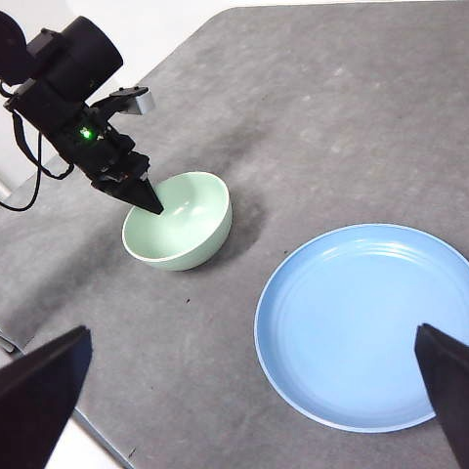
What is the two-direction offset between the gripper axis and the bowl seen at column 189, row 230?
Left: 0.082 m; down: 0.127 m.
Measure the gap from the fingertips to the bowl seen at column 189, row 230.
Roughly 0.447 m.
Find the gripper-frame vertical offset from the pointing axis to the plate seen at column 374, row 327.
Down: 0.149 m.
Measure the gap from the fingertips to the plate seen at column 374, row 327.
Roughly 0.297 m.
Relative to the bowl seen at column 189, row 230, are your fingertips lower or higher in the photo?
Lower.
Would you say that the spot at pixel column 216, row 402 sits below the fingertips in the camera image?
Yes.
